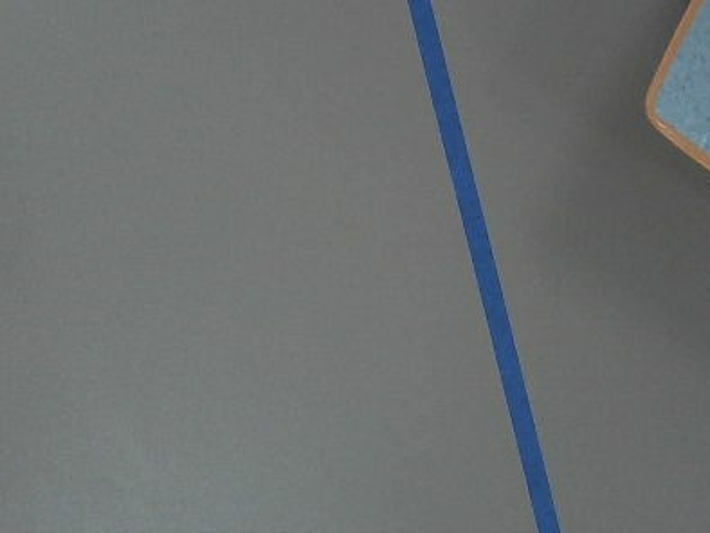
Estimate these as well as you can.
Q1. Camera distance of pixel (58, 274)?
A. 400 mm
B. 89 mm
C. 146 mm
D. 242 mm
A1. A. 400 mm

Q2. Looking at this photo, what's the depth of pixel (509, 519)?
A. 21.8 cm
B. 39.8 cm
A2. B. 39.8 cm

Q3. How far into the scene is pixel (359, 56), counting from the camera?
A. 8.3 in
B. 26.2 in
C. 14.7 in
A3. C. 14.7 in

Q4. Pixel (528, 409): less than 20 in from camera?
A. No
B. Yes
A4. B. Yes

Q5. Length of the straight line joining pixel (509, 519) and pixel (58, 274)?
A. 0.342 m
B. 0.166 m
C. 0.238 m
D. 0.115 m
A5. C. 0.238 m

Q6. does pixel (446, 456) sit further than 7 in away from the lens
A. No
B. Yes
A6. B. Yes

